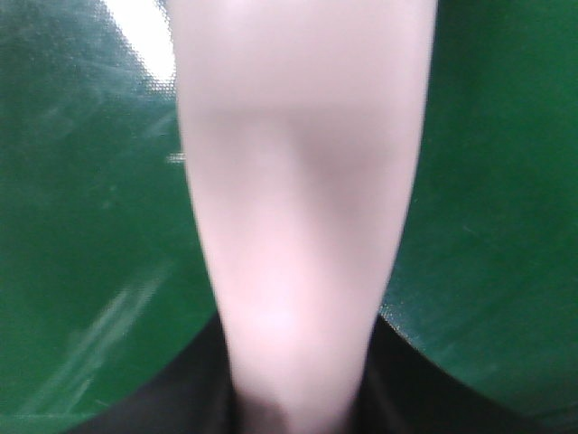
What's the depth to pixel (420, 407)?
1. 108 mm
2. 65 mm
2.

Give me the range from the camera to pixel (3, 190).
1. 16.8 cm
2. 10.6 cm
1.

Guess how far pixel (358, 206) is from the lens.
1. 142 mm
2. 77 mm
2.

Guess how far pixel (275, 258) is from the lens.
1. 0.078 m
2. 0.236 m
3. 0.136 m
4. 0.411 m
1.

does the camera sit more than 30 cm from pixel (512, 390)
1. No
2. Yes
1.

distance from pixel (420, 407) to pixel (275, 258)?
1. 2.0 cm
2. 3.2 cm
2.

